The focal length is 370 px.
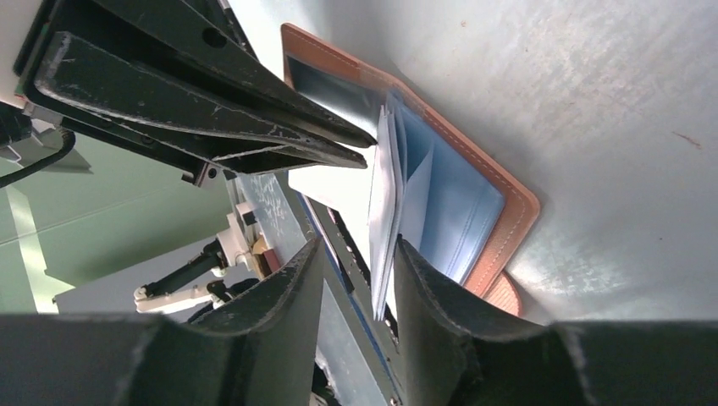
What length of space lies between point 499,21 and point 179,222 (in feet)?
6.639

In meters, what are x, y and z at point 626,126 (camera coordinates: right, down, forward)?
(0.063, -0.018, 0.086)

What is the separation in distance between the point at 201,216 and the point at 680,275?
2.053 m

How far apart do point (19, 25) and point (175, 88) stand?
0.170 ft

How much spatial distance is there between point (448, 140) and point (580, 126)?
0.162 ft

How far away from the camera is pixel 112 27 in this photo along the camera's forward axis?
138mm

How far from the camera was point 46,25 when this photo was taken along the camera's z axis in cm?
12.6

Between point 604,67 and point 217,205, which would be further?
point 217,205

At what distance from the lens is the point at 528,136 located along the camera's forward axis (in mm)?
111

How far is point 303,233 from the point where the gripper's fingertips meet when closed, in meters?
0.274

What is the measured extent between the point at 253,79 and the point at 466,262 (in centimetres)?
11.5

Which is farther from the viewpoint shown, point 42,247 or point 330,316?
point 42,247

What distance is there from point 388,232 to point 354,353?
32.3 centimetres

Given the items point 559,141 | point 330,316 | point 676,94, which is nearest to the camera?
point 676,94

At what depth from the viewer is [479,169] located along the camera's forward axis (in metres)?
0.128

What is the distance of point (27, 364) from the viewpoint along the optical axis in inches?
1.19

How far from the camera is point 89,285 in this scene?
185.2 centimetres

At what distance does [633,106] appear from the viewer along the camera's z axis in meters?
0.083

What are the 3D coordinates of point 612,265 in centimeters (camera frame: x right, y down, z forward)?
(7.1, 1.8, 10.2)

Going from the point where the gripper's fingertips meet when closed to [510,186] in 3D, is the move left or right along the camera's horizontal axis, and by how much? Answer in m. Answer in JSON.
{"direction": "right", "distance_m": 0.051}

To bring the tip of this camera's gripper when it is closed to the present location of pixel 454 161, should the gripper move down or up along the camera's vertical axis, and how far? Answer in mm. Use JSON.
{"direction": "up", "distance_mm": 32}

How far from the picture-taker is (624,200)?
0.303 feet

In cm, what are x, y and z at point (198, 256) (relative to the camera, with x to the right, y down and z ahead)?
(-47.4, 15.6, 105.4)

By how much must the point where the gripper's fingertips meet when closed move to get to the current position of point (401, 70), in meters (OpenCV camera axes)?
(0.018, -0.073, 0.006)

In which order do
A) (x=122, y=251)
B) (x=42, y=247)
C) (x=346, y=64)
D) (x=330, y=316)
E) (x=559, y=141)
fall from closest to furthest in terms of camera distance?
(x=559, y=141) < (x=346, y=64) < (x=330, y=316) < (x=42, y=247) < (x=122, y=251)

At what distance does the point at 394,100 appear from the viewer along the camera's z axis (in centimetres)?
15.4

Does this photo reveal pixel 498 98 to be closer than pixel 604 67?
No
